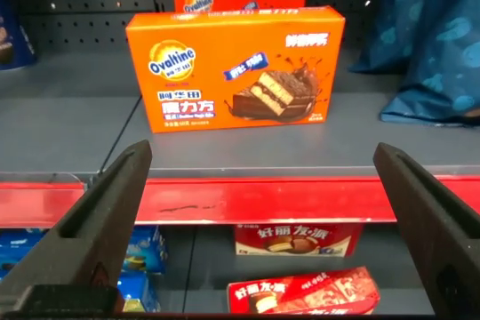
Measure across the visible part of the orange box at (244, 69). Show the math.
Real span ≈ 19.8 cm
Edges: (136, 73), (335, 66)
Span in the image = √((335 - 136)² + (73 - 66)²) = 199 px
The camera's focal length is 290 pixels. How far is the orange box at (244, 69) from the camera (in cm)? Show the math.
Distance from the camera = focal length × real span / span in the image = 290 × 19.8 / 199 = 28.9 cm
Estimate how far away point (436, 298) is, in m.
0.08
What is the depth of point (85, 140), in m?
0.32
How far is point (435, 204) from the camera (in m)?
0.09
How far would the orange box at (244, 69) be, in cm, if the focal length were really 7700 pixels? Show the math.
Distance from the camera = focal length × real span / span in the image = 7700 × 19.8 / 199 = 766.1 cm
